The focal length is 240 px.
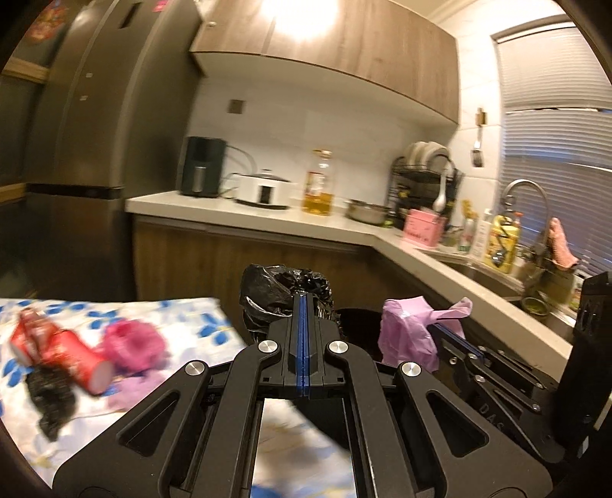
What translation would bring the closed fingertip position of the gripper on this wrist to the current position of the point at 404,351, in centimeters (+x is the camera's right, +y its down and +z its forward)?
(7.2, 4.2, 1.1)

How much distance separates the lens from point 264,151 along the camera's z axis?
125.4 centimetres

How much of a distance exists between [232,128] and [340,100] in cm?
67.8

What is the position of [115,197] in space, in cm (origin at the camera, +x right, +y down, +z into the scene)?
(-65.6, -16.1, 60.4)

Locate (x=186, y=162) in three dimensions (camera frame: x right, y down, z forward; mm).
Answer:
(-561, -393, 973)

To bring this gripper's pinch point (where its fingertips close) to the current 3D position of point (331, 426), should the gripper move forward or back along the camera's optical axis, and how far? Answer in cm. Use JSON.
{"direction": "forward", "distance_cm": 13.8}

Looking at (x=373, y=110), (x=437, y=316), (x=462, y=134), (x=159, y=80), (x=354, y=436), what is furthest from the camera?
(x=373, y=110)

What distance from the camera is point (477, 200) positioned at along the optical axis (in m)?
0.93

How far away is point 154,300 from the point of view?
2.690 feet

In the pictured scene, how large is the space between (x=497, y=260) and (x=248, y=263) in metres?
0.88

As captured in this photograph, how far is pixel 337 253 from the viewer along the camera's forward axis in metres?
0.90

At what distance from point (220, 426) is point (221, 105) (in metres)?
1.47

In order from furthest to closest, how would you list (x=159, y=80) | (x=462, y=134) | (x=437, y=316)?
(x=462, y=134) > (x=159, y=80) > (x=437, y=316)

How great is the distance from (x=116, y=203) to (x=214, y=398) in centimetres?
86.0

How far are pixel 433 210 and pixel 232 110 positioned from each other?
124.8 centimetres

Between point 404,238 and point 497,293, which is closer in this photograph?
point 497,293

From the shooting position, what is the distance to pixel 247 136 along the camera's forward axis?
121.5cm

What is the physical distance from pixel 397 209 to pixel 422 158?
36.6 centimetres

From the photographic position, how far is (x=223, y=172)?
123.5 cm

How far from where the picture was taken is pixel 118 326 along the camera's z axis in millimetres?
222

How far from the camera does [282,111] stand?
1.21 meters

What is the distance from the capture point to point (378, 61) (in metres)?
0.88

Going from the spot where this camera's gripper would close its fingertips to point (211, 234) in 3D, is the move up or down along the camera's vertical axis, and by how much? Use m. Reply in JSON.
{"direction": "up", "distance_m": 0.070}

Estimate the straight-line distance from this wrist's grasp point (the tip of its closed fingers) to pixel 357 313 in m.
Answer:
0.34

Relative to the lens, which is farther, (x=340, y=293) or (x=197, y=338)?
(x=340, y=293)

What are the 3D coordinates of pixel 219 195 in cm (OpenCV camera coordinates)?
(-45.0, -25.8, 117.9)
